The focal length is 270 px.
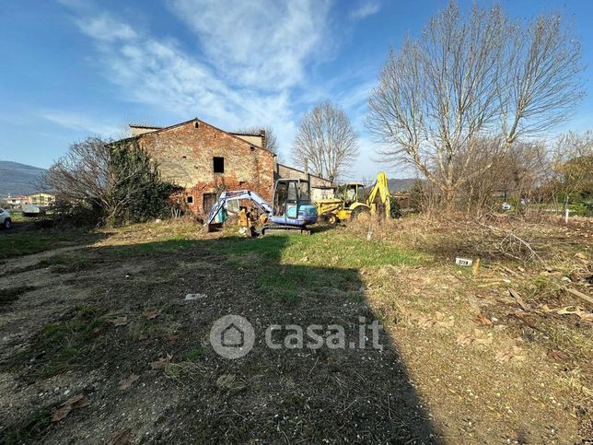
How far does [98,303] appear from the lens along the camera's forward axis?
4.28m

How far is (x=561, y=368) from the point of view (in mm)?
2643

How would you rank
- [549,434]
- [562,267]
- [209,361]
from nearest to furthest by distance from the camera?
[549,434], [209,361], [562,267]

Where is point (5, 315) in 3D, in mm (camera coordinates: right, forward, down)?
(-4293, 3945, 1370)

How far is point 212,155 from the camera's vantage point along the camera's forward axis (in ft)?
55.5

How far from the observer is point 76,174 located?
44.3ft

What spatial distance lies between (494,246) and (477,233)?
4.67ft

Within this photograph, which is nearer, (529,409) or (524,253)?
(529,409)

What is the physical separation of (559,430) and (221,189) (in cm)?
1696

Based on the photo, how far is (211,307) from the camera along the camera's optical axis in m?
4.09

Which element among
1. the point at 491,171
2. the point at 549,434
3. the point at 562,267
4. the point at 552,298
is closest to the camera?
the point at 549,434

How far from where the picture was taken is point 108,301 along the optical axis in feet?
14.3

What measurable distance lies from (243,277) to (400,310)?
9.88 feet

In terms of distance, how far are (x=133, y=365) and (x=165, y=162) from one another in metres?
15.6

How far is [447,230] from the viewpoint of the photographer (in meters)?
9.47

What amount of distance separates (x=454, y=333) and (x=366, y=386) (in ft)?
5.21

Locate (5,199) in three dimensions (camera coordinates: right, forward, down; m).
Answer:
(-32.28, 29.77, -2.56)

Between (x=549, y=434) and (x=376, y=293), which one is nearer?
(x=549, y=434)

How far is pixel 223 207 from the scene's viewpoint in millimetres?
12789

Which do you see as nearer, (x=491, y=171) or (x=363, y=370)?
(x=363, y=370)

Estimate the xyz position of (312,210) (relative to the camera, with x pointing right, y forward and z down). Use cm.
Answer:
(63, 1052, -47)

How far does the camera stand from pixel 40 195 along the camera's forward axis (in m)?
16.8

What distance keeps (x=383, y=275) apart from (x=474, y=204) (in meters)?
9.72
